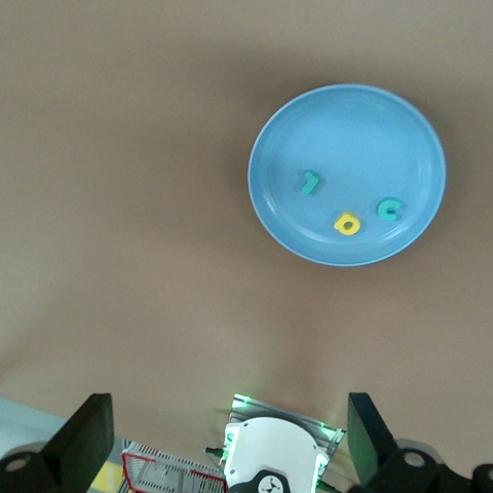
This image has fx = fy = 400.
The span of the blue plate at pixel column 348, row 161 from edge to edge is 195mm.
